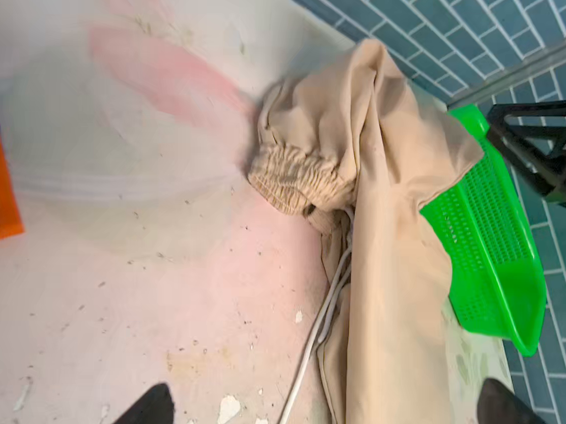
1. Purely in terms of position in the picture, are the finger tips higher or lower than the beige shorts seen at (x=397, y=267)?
In the picture, the finger tips appear lower than the beige shorts seen at (x=397, y=267).
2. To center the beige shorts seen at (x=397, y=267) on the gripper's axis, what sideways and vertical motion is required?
It's 8.2 cm to the right and 14.0 cm down in the gripper's frame.
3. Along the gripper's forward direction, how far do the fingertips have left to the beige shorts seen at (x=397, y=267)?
Around 22.9 cm forward.
